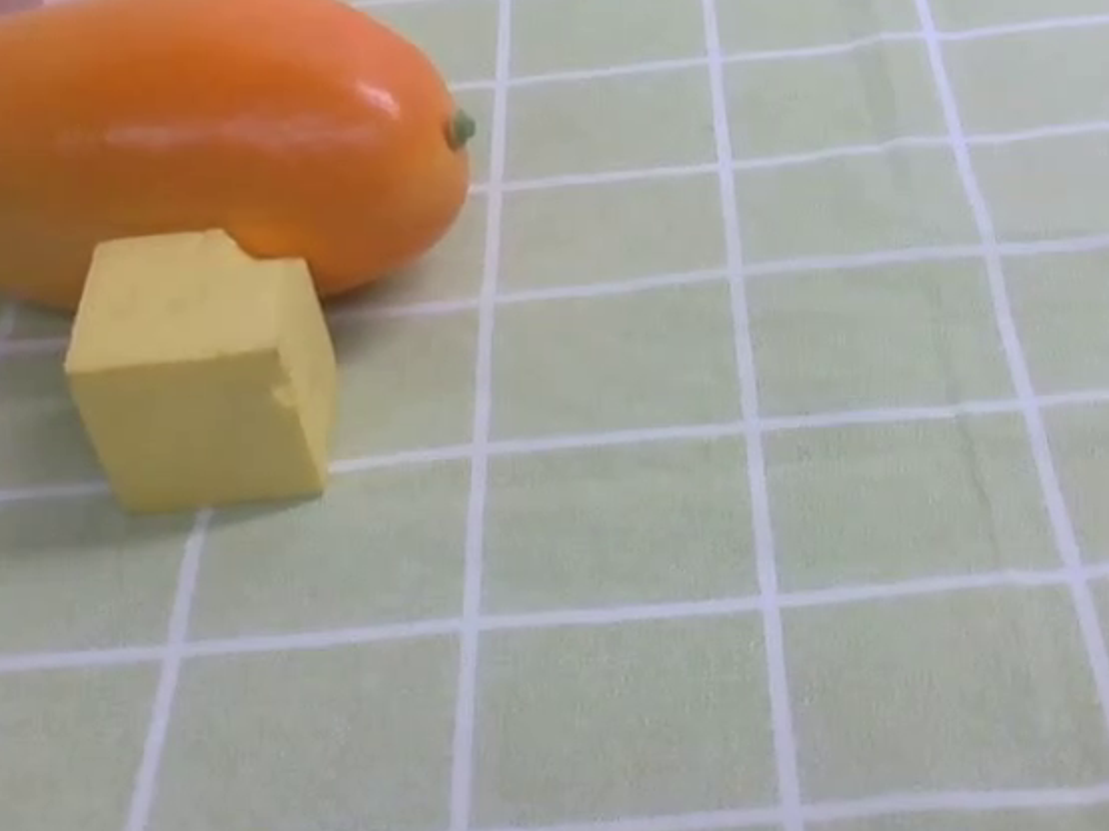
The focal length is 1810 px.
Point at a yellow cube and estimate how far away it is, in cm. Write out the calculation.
Position in the image: (200, 370)
Edge pixels: (186, 235), (215, 505)
Span in the image = √((215 - 186)² + (505 - 235)²) = 272 px
Actual span ≈ 4.5 cm
Distance from the camera = focal length × actual span / span in the image = 1810 × 4.5 / 272 = 29.9 cm
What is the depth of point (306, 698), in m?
0.274
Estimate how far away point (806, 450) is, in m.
0.300
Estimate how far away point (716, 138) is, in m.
0.368
